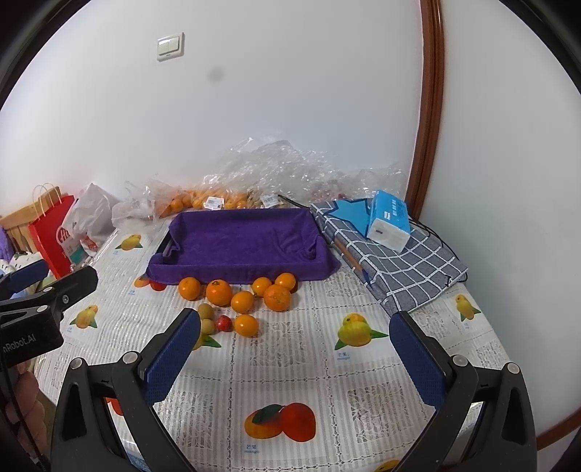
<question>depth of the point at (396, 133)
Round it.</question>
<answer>The point at (396, 133) sits about 0.59 m away.</answer>
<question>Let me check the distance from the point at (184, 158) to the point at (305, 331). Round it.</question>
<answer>That's roughly 0.61 m.</answer>
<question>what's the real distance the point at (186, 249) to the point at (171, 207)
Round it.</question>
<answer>Around 0.21 m.</answer>
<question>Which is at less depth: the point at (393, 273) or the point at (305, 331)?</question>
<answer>The point at (305, 331), by the look of it.</answer>
